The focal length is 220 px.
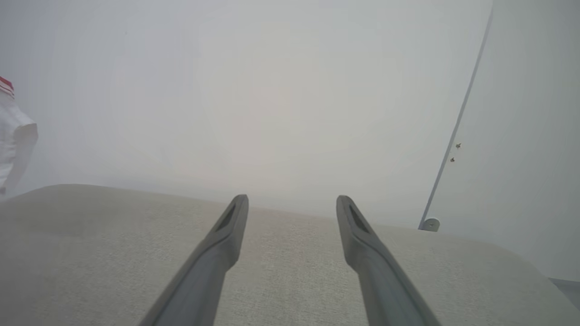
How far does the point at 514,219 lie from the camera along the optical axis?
23.12 inches

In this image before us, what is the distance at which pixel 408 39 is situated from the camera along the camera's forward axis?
1.429 feet

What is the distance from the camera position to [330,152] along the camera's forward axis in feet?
1.79

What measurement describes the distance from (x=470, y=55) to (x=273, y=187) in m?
0.52

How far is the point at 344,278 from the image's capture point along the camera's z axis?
0.30 m

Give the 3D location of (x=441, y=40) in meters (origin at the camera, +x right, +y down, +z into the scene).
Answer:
(0.297, -0.238, 0.427)

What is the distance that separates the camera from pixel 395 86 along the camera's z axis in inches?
18.47

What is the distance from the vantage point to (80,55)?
55.3 cm

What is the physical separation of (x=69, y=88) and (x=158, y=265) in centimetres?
62.8

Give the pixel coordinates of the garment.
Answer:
[13,136]

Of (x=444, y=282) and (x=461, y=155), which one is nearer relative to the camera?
(x=444, y=282)

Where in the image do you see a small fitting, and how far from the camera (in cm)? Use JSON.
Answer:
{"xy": [430, 224], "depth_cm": 63.2}

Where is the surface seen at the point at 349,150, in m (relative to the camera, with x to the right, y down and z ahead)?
(0.142, -0.029, 0.535)

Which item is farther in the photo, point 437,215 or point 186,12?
point 437,215

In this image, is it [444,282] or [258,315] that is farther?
[444,282]

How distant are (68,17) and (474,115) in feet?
3.33

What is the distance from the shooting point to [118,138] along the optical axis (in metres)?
0.63

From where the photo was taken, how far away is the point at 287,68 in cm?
49.0

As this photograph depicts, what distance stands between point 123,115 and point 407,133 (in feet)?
2.37
